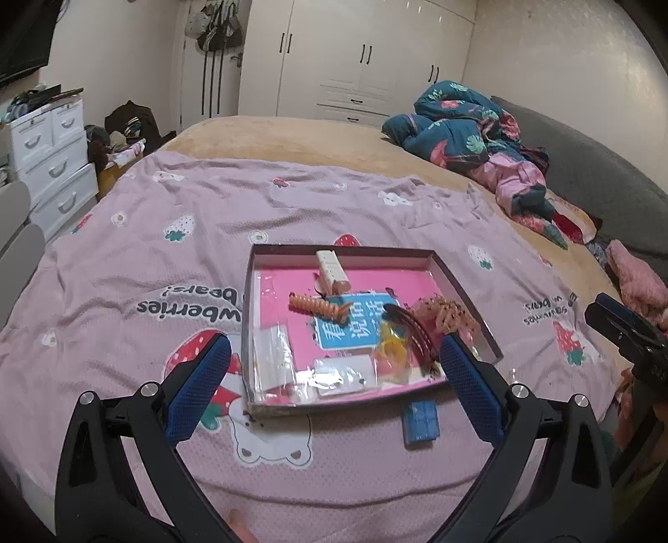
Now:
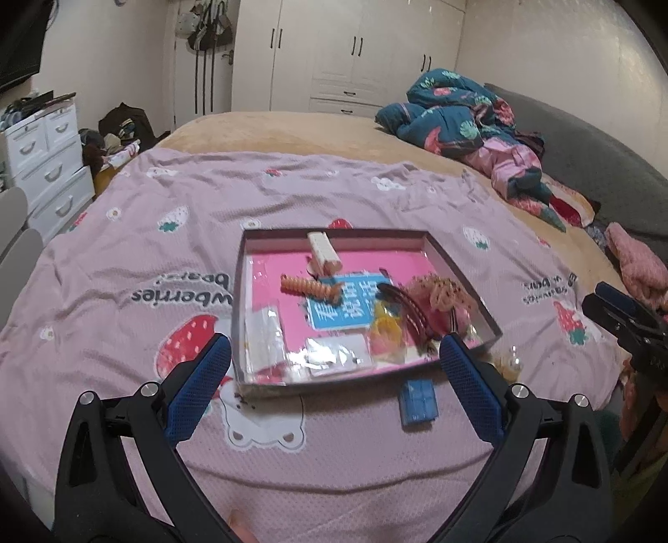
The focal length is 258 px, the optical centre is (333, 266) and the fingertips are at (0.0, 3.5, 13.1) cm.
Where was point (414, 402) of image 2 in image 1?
[417, 423]
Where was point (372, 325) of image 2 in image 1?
[378, 346]
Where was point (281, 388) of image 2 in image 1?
[290, 408]
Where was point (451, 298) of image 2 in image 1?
[456, 320]
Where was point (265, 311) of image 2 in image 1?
[274, 330]
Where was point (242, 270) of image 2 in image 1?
[251, 286]
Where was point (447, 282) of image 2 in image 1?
[452, 304]
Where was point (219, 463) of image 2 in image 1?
[228, 478]
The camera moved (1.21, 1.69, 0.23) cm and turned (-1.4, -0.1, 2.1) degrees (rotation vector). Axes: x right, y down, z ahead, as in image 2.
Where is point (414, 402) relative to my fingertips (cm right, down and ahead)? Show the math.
Match in image 1: (417, 423)
Lens distortion: too large to triangulate
Depth by eye ≈ 20.4 cm
Right of the camera ≈ 7.4 cm
Down from the camera ≈ 12.5 cm
From the fingertips = (right, down, depth) − fingertips = (7.4, 12.5, 20.4) − (0.0, 3.5, 13.1) = (7.4, 9.0, 7.3) cm
If I closed now, would that point be between the fingertips? no
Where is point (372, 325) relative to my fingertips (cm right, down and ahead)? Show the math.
Match in image 1: (378, 346)
Lens distortion: too large to triangulate
Depth by eye ≈ 27.7 cm
Right of the camera ≈ 4.2 cm
Down from the camera ≈ 6.5 cm
From the fingertips = (right, down, depth) − fingertips = (4.2, 6.5, 27.7) − (0.0, 3.5, 13.1) = (4.2, 3.0, 14.6) cm
If I closed now, would that point be between the fingertips? no
